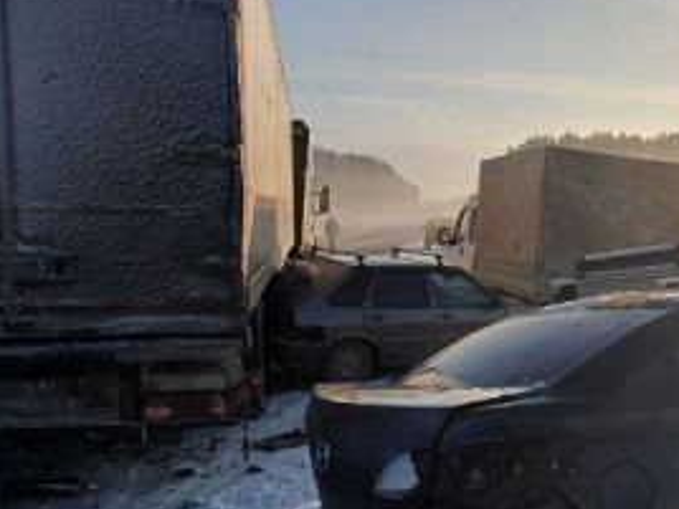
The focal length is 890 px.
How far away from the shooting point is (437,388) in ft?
10.5

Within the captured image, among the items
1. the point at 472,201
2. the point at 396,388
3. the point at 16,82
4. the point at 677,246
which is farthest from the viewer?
the point at 472,201

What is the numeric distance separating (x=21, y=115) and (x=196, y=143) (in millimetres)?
1025

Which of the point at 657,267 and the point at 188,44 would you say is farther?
the point at 188,44

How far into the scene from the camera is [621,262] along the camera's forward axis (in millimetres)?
4486

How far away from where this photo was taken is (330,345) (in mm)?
9349

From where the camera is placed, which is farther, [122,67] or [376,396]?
[122,67]

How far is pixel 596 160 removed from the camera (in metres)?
14.3

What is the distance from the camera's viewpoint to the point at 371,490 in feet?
9.36

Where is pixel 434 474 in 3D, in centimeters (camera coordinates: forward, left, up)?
(268, -29, -67)

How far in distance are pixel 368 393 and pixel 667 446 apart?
1.01 m

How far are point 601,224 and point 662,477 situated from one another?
1188 centimetres

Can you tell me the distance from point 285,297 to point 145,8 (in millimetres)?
4556

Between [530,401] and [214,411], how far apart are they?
3.39 meters

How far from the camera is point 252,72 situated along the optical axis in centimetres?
644

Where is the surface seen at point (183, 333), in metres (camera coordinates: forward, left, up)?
(5.60, 0.98, -0.50)

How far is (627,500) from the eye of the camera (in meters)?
2.74

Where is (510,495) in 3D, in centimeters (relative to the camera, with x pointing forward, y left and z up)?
(264, -51, -72)

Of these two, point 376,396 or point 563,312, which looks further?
point 563,312

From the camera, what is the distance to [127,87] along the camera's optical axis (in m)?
5.35

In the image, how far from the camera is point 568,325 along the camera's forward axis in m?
3.43

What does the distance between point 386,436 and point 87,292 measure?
3129 mm

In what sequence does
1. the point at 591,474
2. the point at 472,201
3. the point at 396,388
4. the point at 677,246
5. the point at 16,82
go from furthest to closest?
the point at 472,201 → the point at 16,82 → the point at 677,246 → the point at 396,388 → the point at 591,474
